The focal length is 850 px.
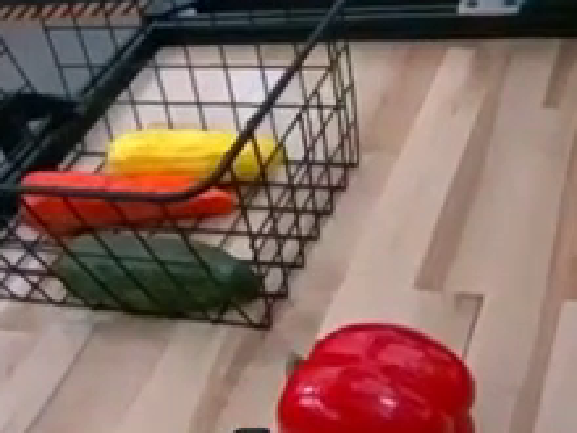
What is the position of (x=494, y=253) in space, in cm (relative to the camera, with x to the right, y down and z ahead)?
(12.2, 2.1, 49.1)

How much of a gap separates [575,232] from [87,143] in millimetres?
397

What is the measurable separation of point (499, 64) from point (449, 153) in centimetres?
11.6

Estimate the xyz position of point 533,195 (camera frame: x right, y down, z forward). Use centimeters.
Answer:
(15.4, -1.4, 52.1)

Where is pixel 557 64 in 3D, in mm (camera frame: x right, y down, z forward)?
(202, -114, 629)

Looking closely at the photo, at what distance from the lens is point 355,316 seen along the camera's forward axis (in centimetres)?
48.2

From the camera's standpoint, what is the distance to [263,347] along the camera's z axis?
1.586 feet

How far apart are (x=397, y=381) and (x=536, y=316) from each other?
0.13 m

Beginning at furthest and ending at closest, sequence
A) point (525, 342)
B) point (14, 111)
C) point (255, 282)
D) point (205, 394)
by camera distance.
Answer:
point (14, 111) → point (255, 282) → point (205, 394) → point (525, 342)

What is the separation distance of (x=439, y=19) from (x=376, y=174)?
18.2 cm

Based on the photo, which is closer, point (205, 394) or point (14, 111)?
point (205, 394)

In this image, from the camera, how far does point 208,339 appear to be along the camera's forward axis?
1.640ft

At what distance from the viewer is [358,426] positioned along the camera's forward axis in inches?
13.61

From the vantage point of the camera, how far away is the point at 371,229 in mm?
537

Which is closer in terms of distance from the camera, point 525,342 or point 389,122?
point 525,342

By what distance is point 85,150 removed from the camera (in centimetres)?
70.0

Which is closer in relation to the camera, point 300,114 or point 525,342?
point 525,342

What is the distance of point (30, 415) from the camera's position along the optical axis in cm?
49.3

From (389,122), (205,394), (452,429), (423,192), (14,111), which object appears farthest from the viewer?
(14,111)

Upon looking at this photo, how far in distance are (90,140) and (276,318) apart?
28.4cm

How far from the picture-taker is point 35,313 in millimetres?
563

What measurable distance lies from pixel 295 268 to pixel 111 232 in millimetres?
132

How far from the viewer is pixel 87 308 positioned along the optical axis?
0.55 meters
